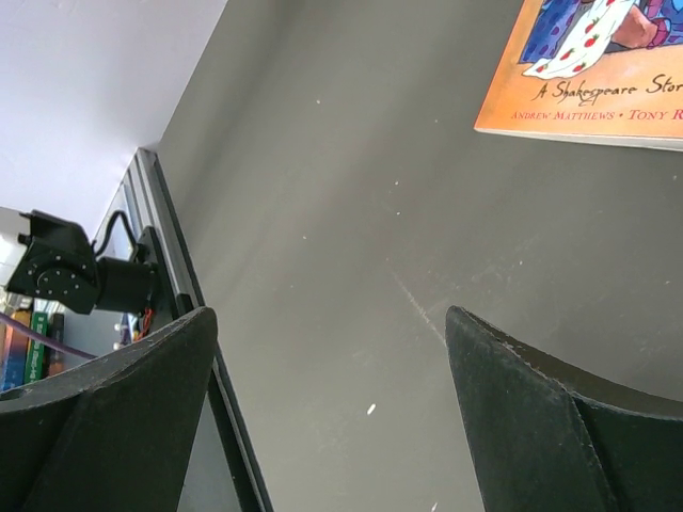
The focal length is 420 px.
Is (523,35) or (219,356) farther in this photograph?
(219,356)

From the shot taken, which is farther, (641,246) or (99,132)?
(99,132)

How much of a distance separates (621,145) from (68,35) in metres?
0.68

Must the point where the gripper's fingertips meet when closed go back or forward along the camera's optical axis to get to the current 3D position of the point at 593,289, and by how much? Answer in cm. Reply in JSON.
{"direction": "forward", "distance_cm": 3.1}

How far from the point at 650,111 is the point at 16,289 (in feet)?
1.68

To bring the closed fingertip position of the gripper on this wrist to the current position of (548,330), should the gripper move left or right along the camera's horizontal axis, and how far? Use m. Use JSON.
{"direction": "right", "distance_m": 0.098}

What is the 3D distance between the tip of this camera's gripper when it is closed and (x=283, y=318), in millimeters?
190

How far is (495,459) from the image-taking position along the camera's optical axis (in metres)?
0.10

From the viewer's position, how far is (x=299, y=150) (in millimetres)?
365

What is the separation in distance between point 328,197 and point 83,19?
50.1cm

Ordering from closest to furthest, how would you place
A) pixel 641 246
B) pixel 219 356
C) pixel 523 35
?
pixel 641 246, pixel 523 35, pixel 219 356

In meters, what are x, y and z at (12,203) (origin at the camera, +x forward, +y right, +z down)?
(0.666, -0.531, -0.091)

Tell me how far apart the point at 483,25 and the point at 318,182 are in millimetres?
157

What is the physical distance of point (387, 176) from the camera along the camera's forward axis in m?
0.28

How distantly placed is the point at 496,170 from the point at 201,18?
582 millimetres

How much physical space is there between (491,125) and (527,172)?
0.04 metres

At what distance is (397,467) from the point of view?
232 mm

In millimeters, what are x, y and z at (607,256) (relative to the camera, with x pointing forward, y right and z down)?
(179, 115, -1)

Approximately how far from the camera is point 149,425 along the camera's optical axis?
3.74 inches

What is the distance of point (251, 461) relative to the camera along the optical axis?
0.33 m

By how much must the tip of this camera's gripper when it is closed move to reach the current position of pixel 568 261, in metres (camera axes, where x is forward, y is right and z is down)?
(0.041, 0.108, -0.019)

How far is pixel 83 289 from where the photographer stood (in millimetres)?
435

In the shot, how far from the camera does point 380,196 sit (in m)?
0.28

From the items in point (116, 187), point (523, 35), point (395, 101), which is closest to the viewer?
point (523, 35)

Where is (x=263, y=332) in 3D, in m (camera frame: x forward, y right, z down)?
(0.349, -0.065, 0.061)

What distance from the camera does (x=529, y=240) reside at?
8.06 inches

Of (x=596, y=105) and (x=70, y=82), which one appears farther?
(x=70, y=82)
